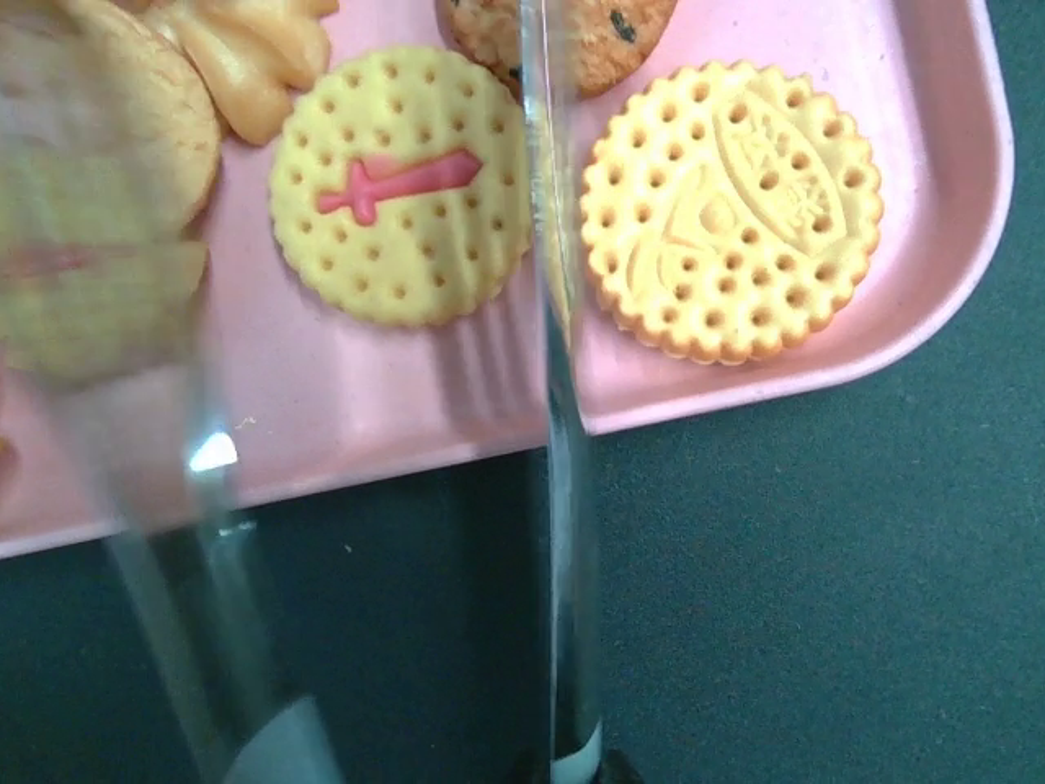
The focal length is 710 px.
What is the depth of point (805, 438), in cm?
12.4
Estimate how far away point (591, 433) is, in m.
0.12
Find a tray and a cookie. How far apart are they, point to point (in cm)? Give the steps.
Tray: pixel (368, 404), depth: about 12.9 cm
Cookie: pixel (733, 204), depth: about 11.1 cm
Offset across the image: about 7.0 cm
Depth offset = 12.9 - 11.1 = 1.8 cm
Straight-line distance = sqrt(offset across the image^2 + depth offset^2) = sqrt(7.0^2 + 1.8^2) = 7.2 cm
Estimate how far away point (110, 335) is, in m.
0.12
